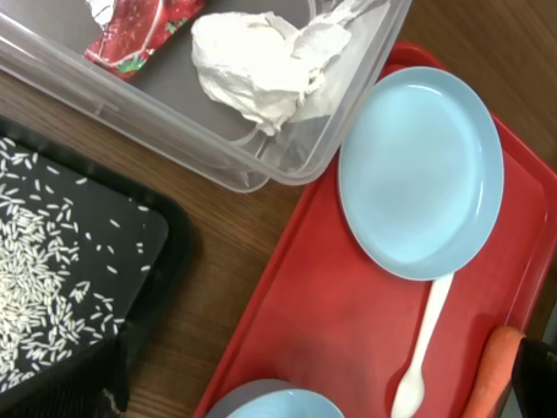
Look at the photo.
**Using the wrist camera's axes, express the position of the red printed wrapper at (149, 15) relative to the white tissue at (262, 60) as left/right, up/down and forward/back distances.**
Left 7.1 cm, up 3.1 cm and forward 0.5 cm.

**Which horizontal side of the robot's hand does the orange carrot at (492, 376) occupy in the photo?**
Right.

**In the picture, does the white spoon at (409, 399) sit to the left or to the right of the jaws of the gripper?**
Right.

**To reach the orange carrot at (492, 376), does the gripper need to move down or up in the image?**
Down.

**i need to know: does the white spoon at (409, 399) go farther from the camera or closer to the camera when it's moved to the red printed wrapper at (149, 15)?**
Closer.

**Thinking about the orange carrot at (492, 376), would the red printed wrapper at (149, 15) need to go farther away from the camera or closer to the camera to end up in the same spot?**
Farther.

**Using the white spoon at (409, 399) as the origin, is the red printed wrapper at (149, 15) up or down along the image's vertical axis?**
Up.

